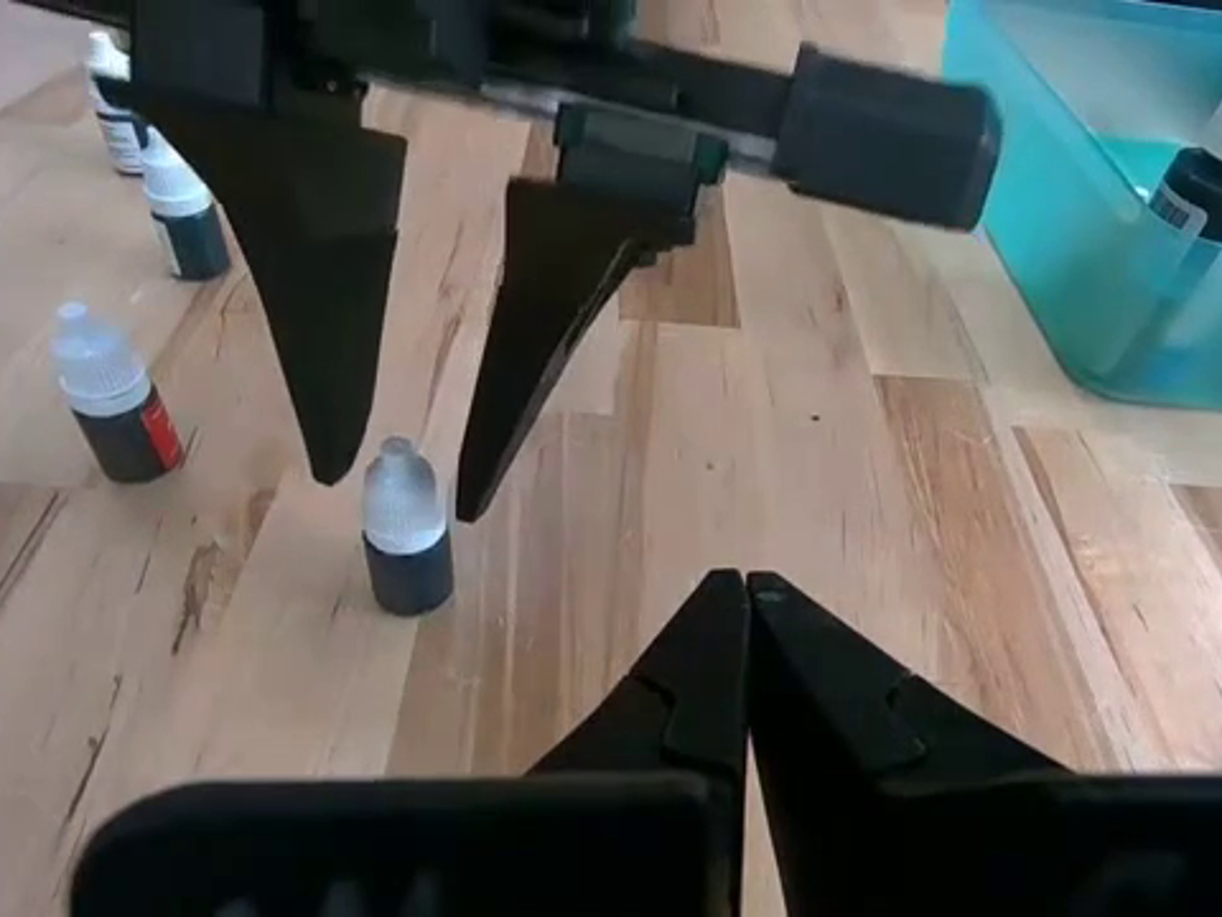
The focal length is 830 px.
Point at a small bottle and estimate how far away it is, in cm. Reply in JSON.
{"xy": [118, 408], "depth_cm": 19.7}
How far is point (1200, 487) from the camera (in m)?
0.26
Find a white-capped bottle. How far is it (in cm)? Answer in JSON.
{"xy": [118, 151], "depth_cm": 30.9}
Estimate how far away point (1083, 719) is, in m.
0.20
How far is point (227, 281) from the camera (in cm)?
27.7
